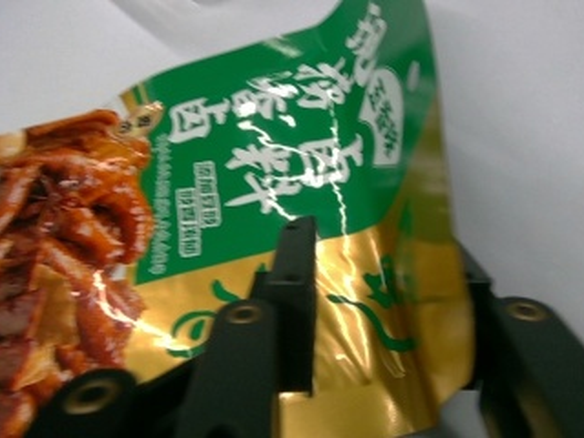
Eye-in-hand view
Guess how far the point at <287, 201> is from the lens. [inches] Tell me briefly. The camera is separated from the point at <287, 201> by 5.3 in.
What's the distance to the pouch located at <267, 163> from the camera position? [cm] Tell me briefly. The pouch located at <267, 163> is at a depth of 14.4 cm.
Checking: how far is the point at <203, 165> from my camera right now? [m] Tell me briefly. Measured from the camera, the point at <203, 165> is 0.150 m away.
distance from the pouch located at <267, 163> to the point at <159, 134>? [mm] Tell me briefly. As the crow flies, the pouch located at <267, 163> to the point at <159, 134> is 51 mm.
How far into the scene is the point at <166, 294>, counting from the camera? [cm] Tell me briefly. The point at <166, 294> has a depth from the camera of 13.0 cm.
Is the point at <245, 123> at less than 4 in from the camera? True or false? false
